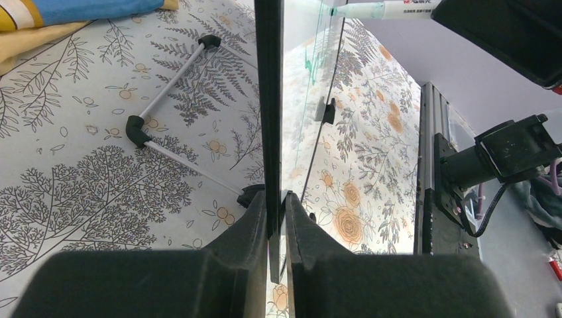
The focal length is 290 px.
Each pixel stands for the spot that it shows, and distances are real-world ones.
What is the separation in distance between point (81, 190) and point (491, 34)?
26.1cm

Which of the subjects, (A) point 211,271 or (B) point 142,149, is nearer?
(A) point 211,271

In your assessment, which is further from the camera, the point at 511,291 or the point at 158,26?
the point at 511,291

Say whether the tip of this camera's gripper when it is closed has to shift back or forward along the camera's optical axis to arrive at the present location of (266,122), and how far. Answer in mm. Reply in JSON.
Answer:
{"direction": "back", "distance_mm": 70}

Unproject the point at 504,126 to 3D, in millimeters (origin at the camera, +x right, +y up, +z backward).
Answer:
(326, 52, -413)

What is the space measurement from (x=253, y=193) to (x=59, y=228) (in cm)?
13.4

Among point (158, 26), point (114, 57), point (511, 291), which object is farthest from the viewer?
point (511, 291)

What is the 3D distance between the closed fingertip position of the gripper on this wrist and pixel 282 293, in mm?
111

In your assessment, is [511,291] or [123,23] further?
[511,291]

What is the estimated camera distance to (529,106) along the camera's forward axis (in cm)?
67.5

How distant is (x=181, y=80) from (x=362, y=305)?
267 millimetres

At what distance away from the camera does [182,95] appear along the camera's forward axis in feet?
0.83

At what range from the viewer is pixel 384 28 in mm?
665

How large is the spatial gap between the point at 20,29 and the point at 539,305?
782 mm

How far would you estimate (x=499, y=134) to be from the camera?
0.42 meters

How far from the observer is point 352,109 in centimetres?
42.2

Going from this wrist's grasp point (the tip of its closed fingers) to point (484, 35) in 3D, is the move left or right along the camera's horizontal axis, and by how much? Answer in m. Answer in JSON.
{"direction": "right", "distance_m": 0.118}

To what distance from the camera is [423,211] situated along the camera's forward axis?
418 millimetres

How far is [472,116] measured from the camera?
2.422 feet

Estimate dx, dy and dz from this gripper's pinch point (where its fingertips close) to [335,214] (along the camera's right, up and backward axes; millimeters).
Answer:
(59, -37, -152)

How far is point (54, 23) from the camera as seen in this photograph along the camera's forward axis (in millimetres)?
199

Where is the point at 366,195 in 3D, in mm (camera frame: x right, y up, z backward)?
(104, -41, -349)

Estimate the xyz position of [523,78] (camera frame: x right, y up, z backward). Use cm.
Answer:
(54.9, 19.0, -64.1)

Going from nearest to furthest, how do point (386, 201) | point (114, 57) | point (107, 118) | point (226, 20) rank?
point (107, 118) → point (114, 57) → point (226, 20) → point (386, 201)

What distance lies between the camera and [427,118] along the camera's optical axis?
23.15 inches

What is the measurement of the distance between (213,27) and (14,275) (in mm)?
280

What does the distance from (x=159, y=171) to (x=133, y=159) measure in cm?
2.0
